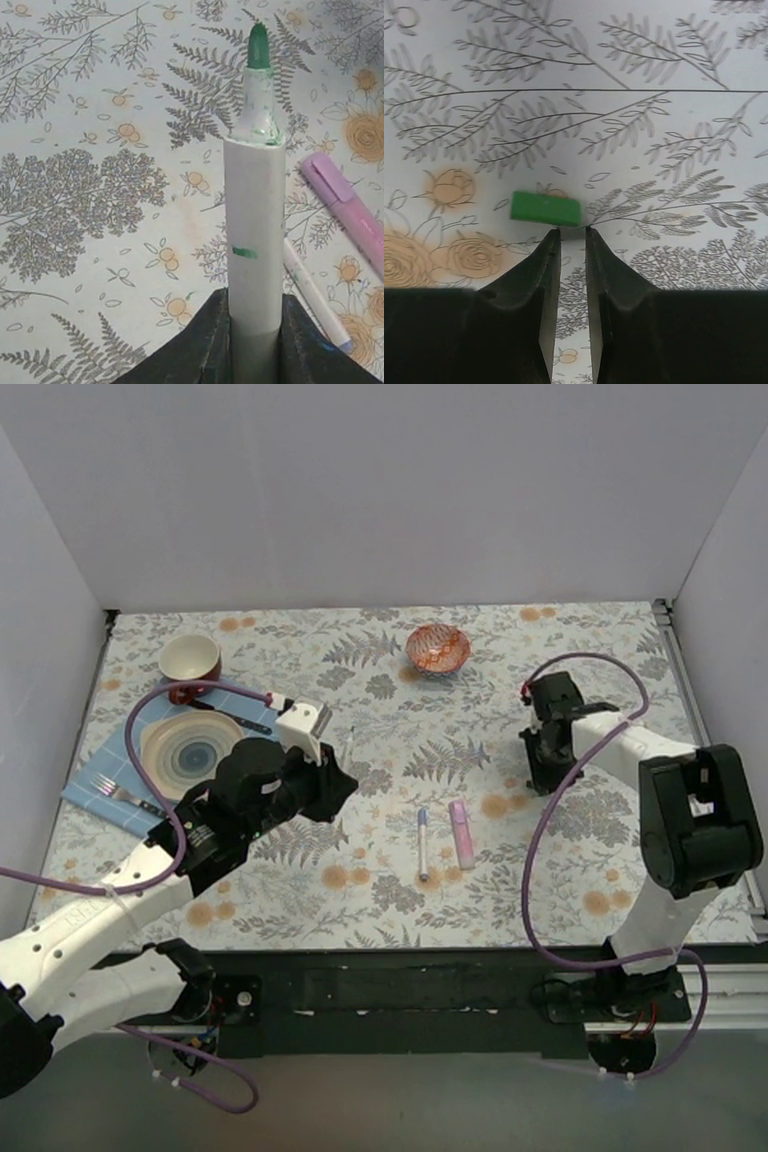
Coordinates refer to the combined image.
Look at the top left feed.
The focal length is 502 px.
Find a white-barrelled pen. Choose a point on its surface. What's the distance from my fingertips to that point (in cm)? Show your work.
Where the fingertips would meet: at (255, 303), depth ≈ 14.9 cm
White-barrelled pen: at (253, 213), depth ≈ 10.1 cm
Ahead = object depth − fingertip depth = 10.1 − 14.9 = -4.8 cm
Right of the fingertips ≈ 0.0 cm
Down from the fingertips ≈ -2.4 cm
Straight-line distance = √(ahead² + right² + down²) = √((-4.8)² + 0.0² + (-2.4)²) = 5.4 cm
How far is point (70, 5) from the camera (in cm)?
37.1
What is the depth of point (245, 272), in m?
0.109
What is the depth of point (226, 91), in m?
0.390
